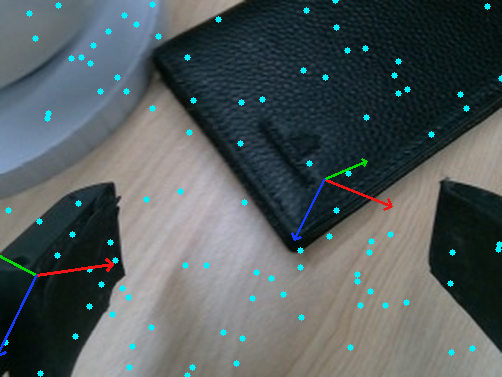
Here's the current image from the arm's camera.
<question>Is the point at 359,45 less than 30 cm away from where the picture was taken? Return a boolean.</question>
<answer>True</answer>
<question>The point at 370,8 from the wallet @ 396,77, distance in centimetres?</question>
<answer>3.2 cm.</answer>
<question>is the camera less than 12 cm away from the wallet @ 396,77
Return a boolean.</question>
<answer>False</answer>
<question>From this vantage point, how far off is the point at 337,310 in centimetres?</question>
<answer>13.3 cm.</answer>
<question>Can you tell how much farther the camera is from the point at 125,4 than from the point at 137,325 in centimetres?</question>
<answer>3.4 cm.</answer>
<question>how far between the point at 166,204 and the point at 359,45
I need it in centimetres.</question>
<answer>9.2 cm.</answer>
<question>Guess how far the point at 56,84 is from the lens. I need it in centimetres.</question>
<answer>15.2 cm.</answer>
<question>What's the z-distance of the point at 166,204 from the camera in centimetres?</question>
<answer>14.7 cm.</answer>
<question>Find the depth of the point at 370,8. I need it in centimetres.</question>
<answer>15.7 cm.</answer>
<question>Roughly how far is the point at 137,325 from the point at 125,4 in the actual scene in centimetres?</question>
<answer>12.8 cm.</answer>
